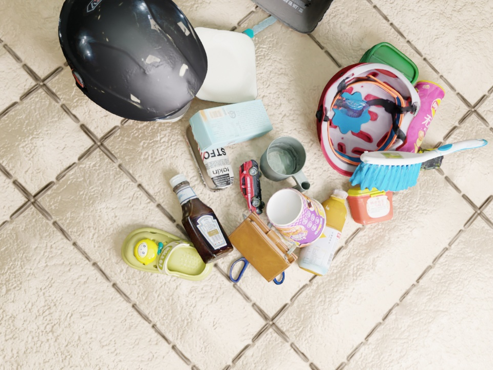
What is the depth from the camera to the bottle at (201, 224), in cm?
98.1
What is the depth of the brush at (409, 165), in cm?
100.6
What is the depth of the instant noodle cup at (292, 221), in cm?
97.3
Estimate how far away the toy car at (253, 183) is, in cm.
101.6
